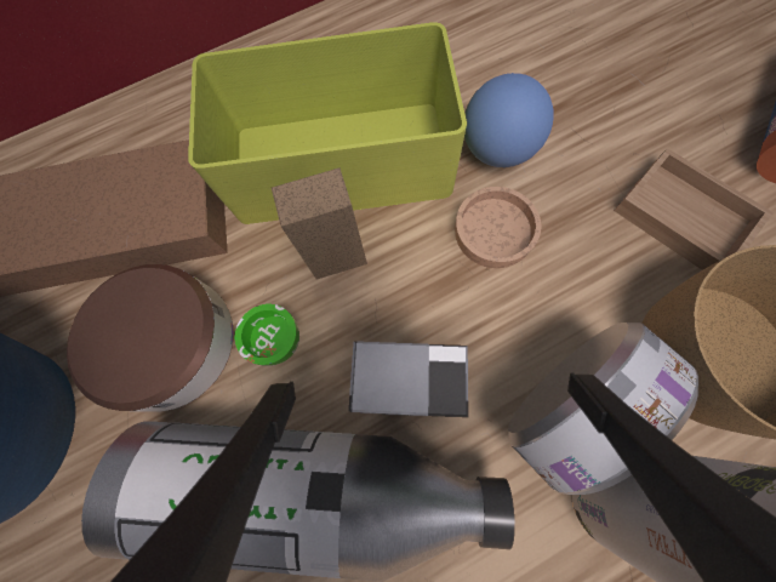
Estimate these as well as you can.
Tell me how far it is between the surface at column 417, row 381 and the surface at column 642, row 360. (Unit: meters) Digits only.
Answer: 0.094
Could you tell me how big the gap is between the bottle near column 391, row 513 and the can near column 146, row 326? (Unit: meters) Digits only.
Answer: 0.007
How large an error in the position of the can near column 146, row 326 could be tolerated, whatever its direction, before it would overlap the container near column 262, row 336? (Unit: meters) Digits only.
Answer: 0.006
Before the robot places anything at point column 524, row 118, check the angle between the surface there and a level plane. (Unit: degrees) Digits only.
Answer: 37
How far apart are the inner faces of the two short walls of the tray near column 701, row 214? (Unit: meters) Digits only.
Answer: 0.066
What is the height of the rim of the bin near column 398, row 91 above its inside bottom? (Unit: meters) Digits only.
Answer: 0.064
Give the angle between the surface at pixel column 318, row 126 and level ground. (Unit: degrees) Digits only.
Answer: 0
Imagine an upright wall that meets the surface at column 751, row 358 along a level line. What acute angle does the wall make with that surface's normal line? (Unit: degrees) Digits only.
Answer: 0
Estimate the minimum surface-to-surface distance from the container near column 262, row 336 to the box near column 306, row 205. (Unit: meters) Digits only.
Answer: 0.028
